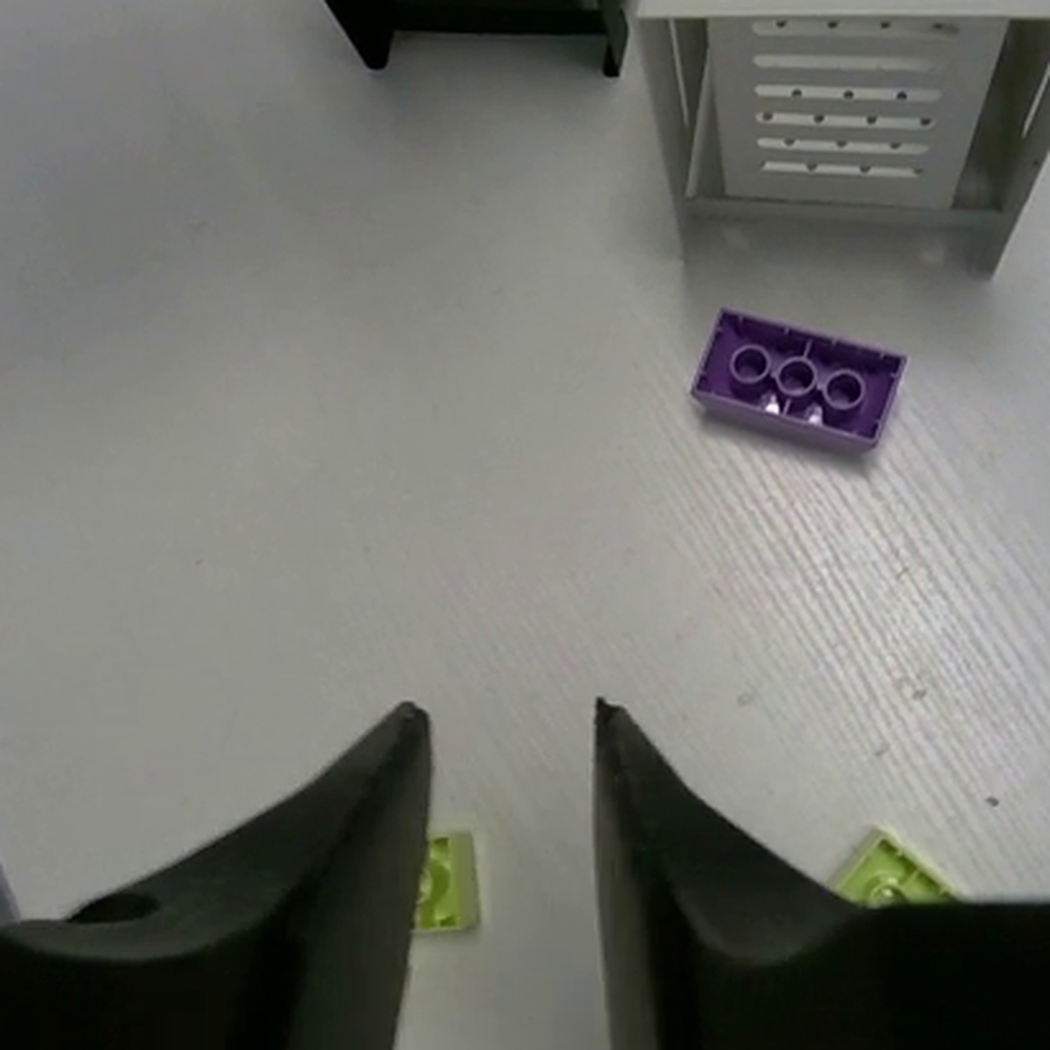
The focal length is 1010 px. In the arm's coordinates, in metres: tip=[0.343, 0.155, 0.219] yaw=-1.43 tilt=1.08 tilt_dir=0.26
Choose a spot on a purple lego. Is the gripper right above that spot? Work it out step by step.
Purple lego: at (790, 382)
Going straight down, the gripper lands at: (662, 768)
Offset right in the picture ≈ 0.047 m
Offset up in the picture ≈ 0.131 m
Picture right, in the arm's axes = (cos(yaw), sin(yaw)) = (cos(-1.43), sin(-1.43)) = (0.140, -0.990)
Picture up, in the arm's axes = (-sin(yaw), cos(yaw)) = (0.990, 0.140)
Move = offset right * picture right + offset up * picture up = 0.047 * (0.140, -0.990) + 0.131 * (0.990, 0.140) = (0.136, -0.028) m
New position = tip + move = (0.343, 0.155) + (0.136, -0.028) = (0.479, 0.127) m
Distance to move = sqrt(0.136^2 + (-0.028)^2) = 0.139 m
Lined up (within 0.02 m)? 0.139 >= 0.02, so no
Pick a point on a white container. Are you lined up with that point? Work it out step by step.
White container: at (869, 103)
Going straight down, the gripper lands at: (662, 768)
Offset right in the picture ≈ 0.070 m
Offset up in the picture ≈ 0.181 m
Picture right, in the arm's axes = (cos(yaw), sin(yaw)) = (cos(-1.43), sin(-1.43)) = (0.140, -0.990)
Picture up, in the arm's axes = (-sin(yaw), cos(yaw)) = (0.990, 0.140)
Move = offset right * picture right + offset up * picture up = 0.070 * (0.140, -0.990) + 0.181 * (0.990, 0.140) = (0.189, -0.044) m
New position = tip + move = (0.343, 0.155) + (0.189, -0.044) = (0.532, 0.111) m
Distance to move = sqrt(0.189^2 + (-0.044)^2) = 0.194 m
Lined up (within 0.02 m)? 0.194 >= 0.02, so no
